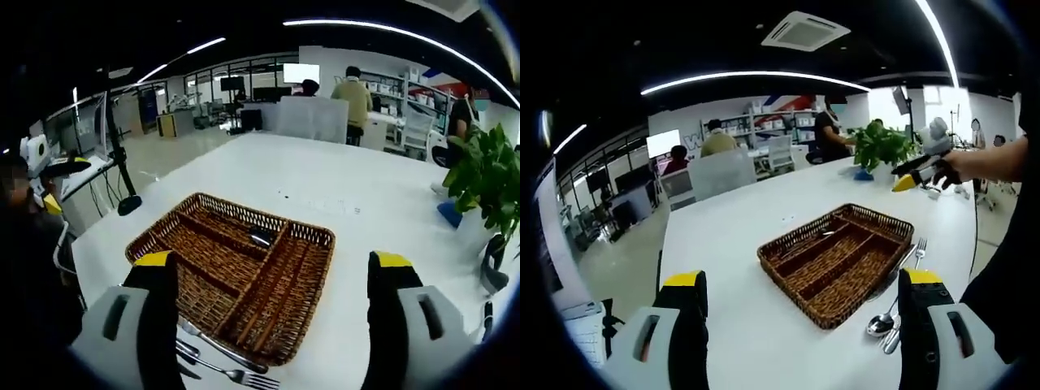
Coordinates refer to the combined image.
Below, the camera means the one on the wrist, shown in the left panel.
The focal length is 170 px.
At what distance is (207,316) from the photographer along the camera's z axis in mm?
195

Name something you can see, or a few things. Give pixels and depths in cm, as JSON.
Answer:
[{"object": "wicker tray", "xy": [236, 276], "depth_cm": 26.8}, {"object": "white table", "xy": [325, 183], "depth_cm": 55.5}]

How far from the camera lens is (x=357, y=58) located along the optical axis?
329.3 centimetres

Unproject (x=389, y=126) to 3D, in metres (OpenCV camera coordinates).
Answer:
(2.017, -0.919, 2.249)

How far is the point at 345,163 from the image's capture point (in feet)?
2.233

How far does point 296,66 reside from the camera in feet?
7.948

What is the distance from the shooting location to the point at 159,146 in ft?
12.157

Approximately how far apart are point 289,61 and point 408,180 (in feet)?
16.918

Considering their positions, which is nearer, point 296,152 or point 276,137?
point 296,152

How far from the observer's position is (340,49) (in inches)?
134.60

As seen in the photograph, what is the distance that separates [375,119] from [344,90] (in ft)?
2.824

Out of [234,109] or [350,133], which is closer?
[350,133]

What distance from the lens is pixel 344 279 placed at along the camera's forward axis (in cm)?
26.0

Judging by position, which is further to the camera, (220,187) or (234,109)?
(234,109)

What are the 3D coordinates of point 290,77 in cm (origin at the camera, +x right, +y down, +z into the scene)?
(36.7, -175.0, 251.0)

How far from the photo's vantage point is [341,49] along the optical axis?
339.4 centimetres

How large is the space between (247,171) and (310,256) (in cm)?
41.7

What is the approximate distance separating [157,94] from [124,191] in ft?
14.703
